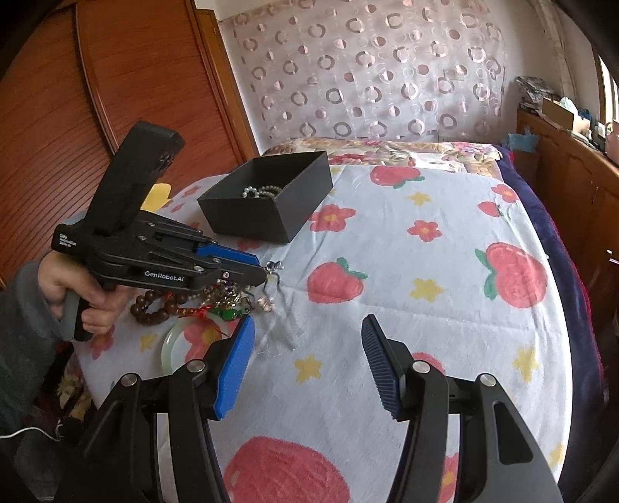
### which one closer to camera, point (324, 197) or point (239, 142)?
point (324, 197)

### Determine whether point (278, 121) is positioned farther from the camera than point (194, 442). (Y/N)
Y

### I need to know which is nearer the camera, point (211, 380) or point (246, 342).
point (211, 380)

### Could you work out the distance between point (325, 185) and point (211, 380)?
around 10.9 inches

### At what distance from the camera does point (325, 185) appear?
around 11.8 inches

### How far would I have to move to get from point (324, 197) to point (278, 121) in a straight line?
around 83.7 inches

